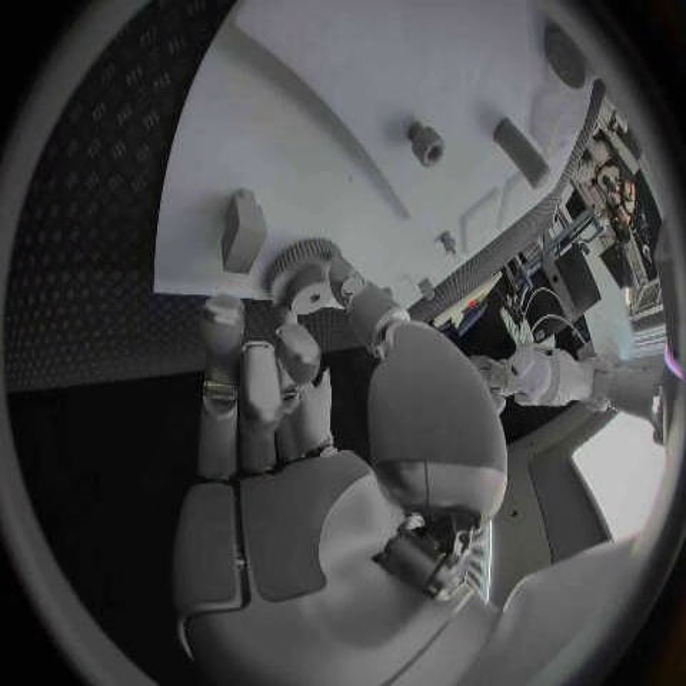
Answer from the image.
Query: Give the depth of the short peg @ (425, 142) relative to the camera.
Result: roughly 5.7 centimeters
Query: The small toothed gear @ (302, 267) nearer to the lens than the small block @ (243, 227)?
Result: no
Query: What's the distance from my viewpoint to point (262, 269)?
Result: roughly 11.8 centimeters
